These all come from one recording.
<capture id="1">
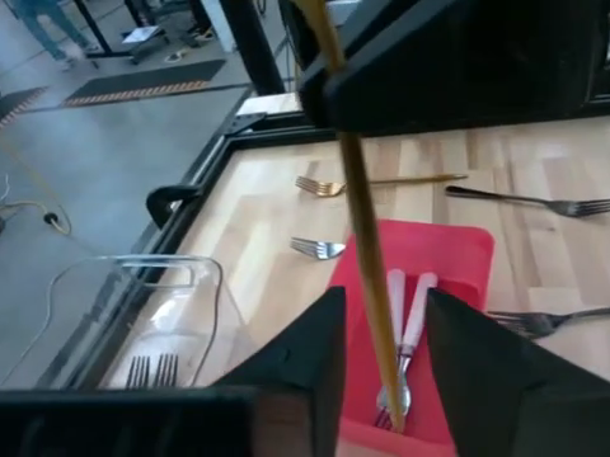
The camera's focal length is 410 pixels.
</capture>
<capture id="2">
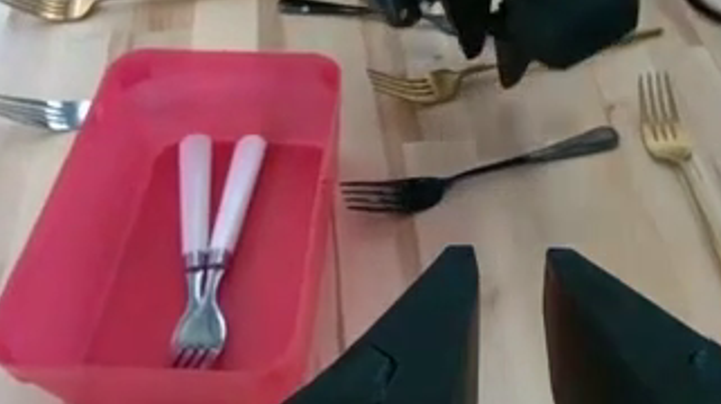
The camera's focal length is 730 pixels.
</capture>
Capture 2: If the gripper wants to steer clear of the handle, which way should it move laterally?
right
